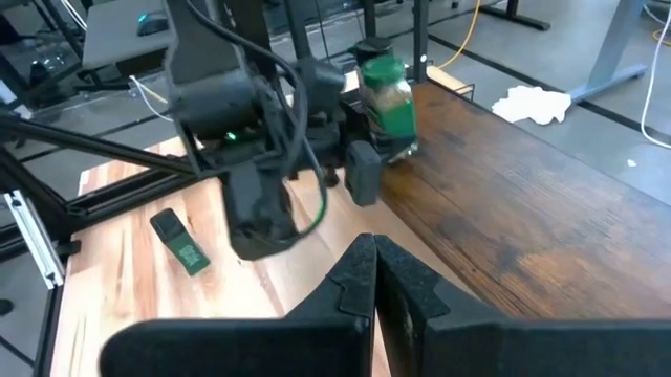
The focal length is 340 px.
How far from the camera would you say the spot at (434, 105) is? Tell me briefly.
The distance from the camera to the spot at (434, 105) is 49.6 cm.

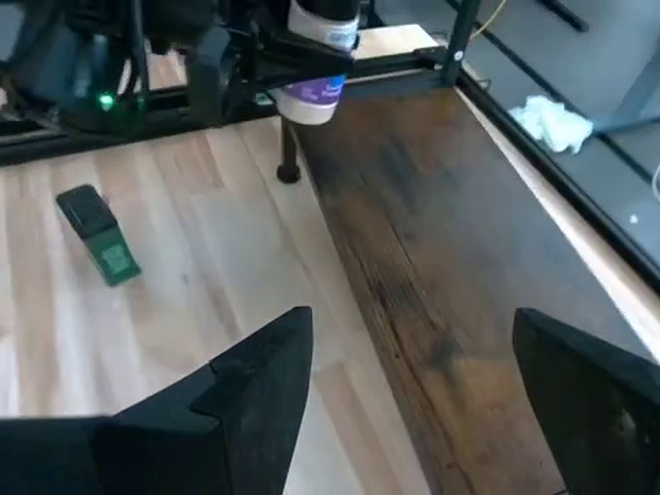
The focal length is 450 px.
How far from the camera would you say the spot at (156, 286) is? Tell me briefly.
The distance from the camera to the spot at (156, 286) is 45.5 cm.

